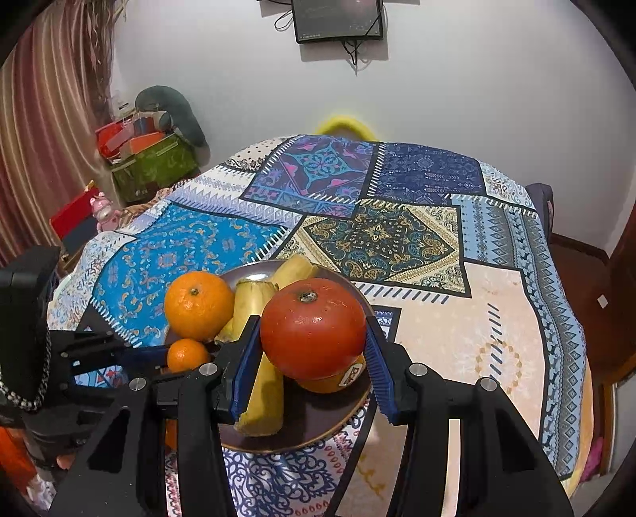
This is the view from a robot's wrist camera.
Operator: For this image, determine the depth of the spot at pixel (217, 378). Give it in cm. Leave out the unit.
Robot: 7.1
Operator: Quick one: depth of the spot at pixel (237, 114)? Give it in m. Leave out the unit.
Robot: 1.184
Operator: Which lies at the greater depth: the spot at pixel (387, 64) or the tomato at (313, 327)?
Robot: spot at pixel (387, 64)
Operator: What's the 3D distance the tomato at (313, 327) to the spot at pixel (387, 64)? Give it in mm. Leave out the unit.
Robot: 1212
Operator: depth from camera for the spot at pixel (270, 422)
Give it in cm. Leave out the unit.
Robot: 12.7
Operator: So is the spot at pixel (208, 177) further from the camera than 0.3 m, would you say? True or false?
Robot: true
